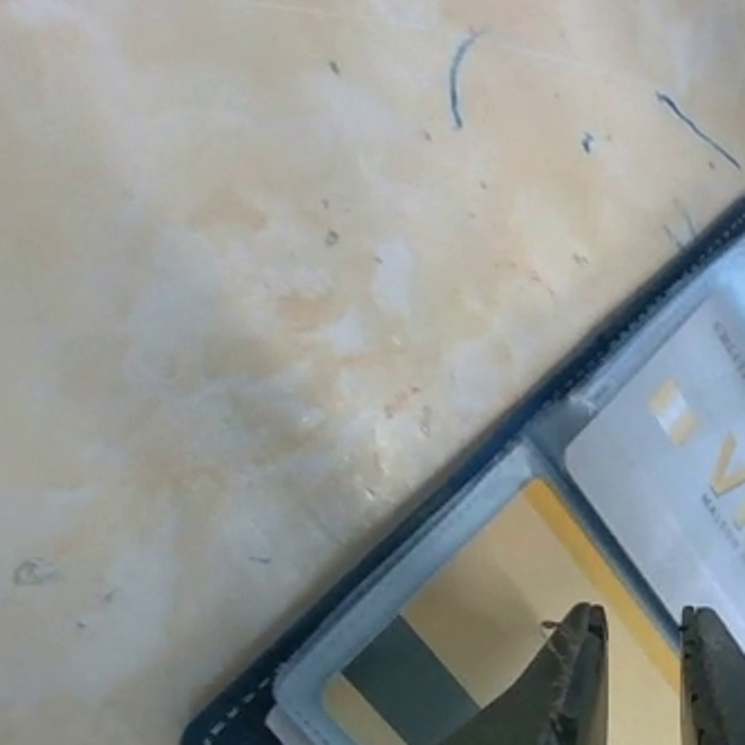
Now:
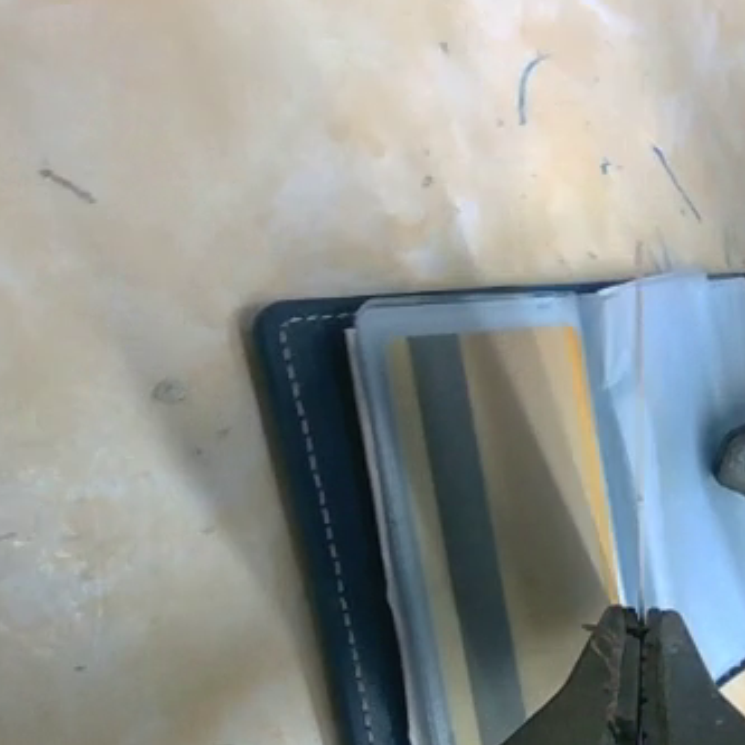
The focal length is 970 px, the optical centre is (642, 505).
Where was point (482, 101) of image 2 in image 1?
[396, 117]
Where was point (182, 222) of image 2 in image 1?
[15, 383]
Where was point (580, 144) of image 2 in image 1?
[548, 125]
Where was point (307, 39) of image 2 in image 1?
[142, 119]
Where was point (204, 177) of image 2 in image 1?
[35, 323]
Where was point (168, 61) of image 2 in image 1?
out of view
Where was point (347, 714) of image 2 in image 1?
out of view
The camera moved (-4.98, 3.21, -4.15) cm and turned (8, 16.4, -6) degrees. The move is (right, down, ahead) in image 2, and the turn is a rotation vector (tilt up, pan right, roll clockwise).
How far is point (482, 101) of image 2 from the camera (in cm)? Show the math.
Match in image 1: (396, 117)
Lens distortion: small
With the camera's turn undone = (396, 117) rotated by (-8, -16.4, 6) degrees = (130, 193)
Shift in x = 130 - 482 = -352 px
Pixels from centre = 130 - 642 = -512 px
Depth = (focal length · move right - pixels from centre · move ahead) / shift = (970 · (-4.98) - (-512) · (-4.15)) / (-352) = (-4830.6 - 2124.8) / (-352) = -6955.4 / (-352) = 19.8 cm
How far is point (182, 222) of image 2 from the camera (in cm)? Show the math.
Match in image 1: (15, 383)
Lens distortion: too large to triangulate
Estimated depth ≈ 14.6 cm
